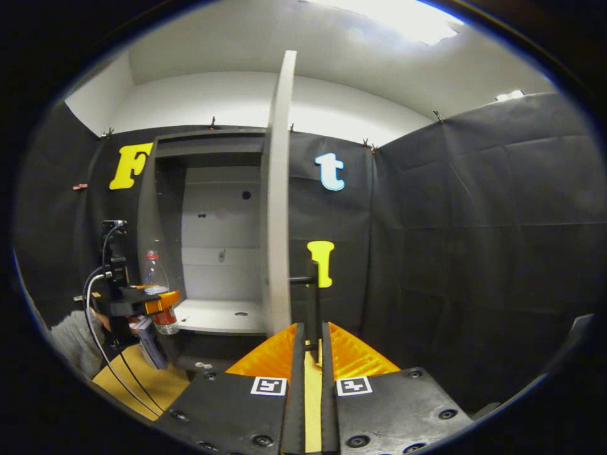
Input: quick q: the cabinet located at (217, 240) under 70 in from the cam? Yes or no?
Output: Yes.
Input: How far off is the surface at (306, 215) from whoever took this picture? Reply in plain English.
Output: About 43.4 in.
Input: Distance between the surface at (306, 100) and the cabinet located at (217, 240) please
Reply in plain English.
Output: approx 57.5 in
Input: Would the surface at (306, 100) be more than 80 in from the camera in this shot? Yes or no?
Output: No.
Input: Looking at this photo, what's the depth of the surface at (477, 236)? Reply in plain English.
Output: Close to 23.0 in.
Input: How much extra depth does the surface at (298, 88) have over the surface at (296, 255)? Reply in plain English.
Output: Around 11.7 in deeper.
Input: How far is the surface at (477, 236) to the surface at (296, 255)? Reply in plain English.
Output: Best guess: 34.7 in.
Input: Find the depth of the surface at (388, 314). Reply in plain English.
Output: Maybe 38.2 in.
